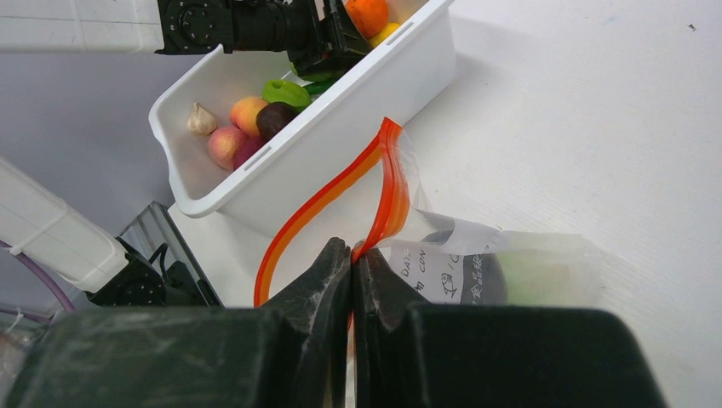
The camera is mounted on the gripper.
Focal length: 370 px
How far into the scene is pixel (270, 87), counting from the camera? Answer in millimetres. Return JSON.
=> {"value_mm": 629}
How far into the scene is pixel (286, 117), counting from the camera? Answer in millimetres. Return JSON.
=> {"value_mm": 558}
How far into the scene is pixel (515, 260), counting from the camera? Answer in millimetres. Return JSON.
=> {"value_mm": 360}
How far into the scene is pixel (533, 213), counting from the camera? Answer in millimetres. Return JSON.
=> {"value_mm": 391}
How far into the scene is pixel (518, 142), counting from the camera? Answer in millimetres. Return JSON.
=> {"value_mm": 440}
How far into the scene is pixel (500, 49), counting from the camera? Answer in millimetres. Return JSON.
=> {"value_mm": 524}
